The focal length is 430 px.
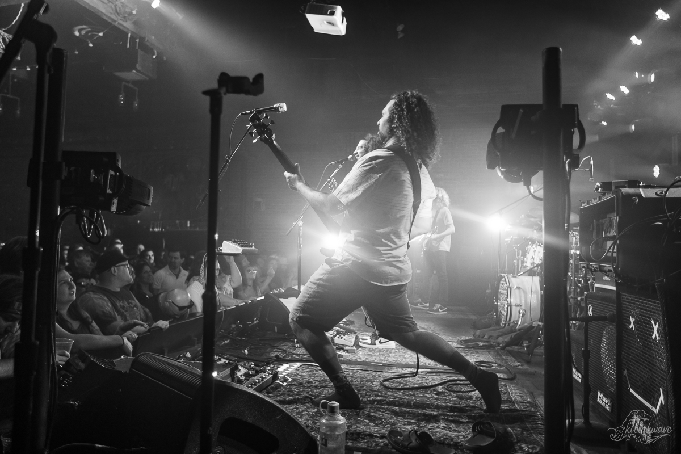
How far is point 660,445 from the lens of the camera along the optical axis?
5.62 feet

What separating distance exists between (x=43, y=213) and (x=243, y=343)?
3.49 m

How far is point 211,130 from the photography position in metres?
1.30

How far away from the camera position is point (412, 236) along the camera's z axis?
9.64 ft

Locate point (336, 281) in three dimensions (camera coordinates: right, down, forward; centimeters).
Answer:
(-2, 31, 241)

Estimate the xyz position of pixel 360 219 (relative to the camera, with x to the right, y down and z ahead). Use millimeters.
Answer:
(119, -42, 2510)

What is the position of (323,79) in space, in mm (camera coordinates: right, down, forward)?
(-357, -3046, 8758)

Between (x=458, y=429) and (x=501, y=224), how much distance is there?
527 centimetres

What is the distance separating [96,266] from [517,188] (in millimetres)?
7446

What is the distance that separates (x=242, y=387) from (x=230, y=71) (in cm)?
785

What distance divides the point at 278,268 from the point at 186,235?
7.84 ft

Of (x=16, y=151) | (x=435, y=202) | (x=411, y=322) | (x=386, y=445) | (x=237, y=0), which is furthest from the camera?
(x=16, y=151)

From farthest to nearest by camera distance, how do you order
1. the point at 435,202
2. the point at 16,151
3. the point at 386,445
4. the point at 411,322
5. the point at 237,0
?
the point at 16,151
the point at 435,202
the point at 237,0
the point at 411,322
the point at 386,445

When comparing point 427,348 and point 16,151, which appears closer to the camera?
point 427,348

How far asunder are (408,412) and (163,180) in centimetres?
916

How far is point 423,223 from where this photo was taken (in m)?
2.96

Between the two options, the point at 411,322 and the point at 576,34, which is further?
the point at 576,34

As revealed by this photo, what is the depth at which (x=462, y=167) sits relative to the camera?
8867 millimetres

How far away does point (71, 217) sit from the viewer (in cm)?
1007

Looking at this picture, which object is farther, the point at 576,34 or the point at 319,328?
the point at 576,34

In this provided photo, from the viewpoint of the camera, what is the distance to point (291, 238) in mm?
9492

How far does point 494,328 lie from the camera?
17.7ft

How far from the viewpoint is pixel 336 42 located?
7.20 meters
